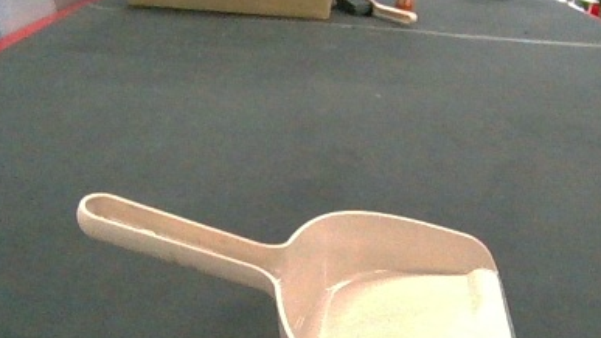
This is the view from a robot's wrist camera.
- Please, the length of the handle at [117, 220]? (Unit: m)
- 0.125 meters
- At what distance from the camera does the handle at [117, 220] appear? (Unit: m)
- 0.389 meters
